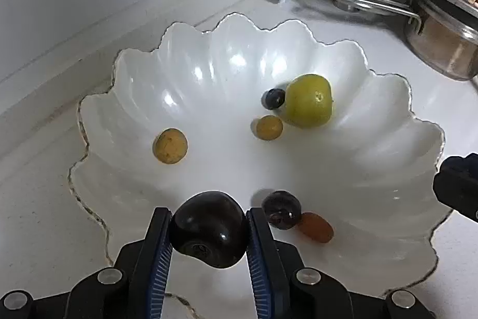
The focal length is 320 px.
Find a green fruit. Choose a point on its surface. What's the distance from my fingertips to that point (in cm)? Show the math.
Where the fingertips would meet: pixel (207, 217), depth ≈ 13.1 cm
Green fruit: pixel (308, 105), depth ≈ 26.6 cm
Forward = object depth - fingertip depth = 26.6 - 13.1 = 13.5 cm
Right of the fingertips ≈ 8.7 cm
Down from the fingertips ≈ -6.1 cm
Distance = sqrt(forward^2 + right^2 + down^2) = sqrt(13.5^2 + 8.7^2 + (-6.1)^2) = 17.2 cm
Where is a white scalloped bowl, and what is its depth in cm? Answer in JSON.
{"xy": [362, 170], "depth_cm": 25.6}
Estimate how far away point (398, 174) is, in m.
0.234
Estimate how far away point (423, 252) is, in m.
0.158
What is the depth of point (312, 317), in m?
0.062
